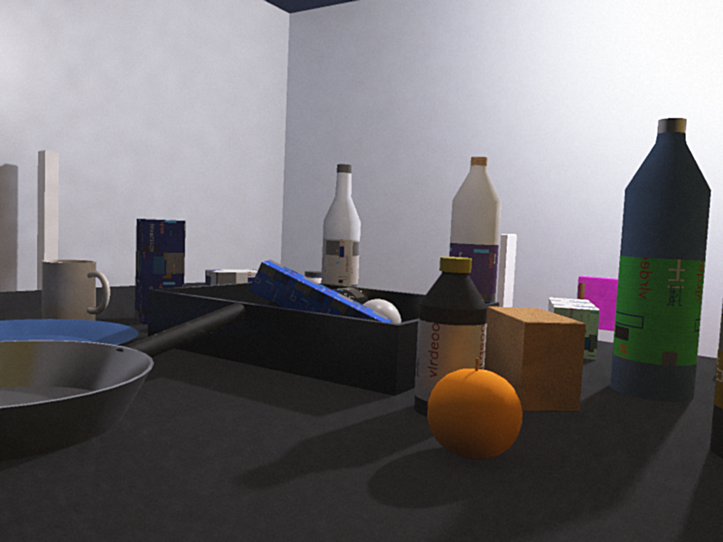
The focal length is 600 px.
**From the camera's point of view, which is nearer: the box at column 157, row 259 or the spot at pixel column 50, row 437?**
the spot at pixel column 50, row 437

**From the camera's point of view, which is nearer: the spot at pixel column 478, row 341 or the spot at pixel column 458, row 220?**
the spot at pixel column 478, row 341

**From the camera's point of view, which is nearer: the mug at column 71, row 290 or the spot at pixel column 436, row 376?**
the spot at pixel column 436, row 376

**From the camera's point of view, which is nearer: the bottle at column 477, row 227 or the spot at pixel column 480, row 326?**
the spot at pixel column 480, row 326

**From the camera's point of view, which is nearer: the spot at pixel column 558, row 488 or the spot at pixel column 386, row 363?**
the spot at pixel column 558, row 488

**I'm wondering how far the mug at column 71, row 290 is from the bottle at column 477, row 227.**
26.4 in

